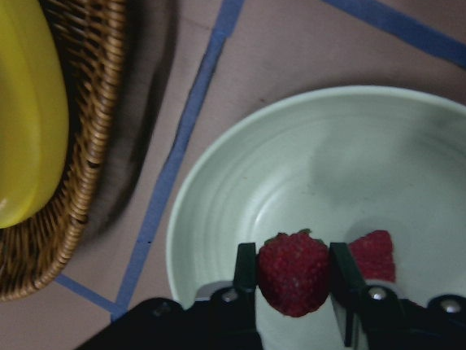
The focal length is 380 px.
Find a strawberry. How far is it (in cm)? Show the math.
Location: (293, 261)
Edges: (293, 234), (293, 316)
Size in pixels = 316 - 234 = 82 px
Physical size ≈ 3.1 cm
Distance = focal length · physical size / size in pixels = 380 · 3.1 / 82 = 14.4 cm
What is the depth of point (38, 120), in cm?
17.3
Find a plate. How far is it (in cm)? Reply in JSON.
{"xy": [344, 164], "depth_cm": 18.2}
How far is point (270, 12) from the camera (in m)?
0.17
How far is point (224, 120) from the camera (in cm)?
19.7
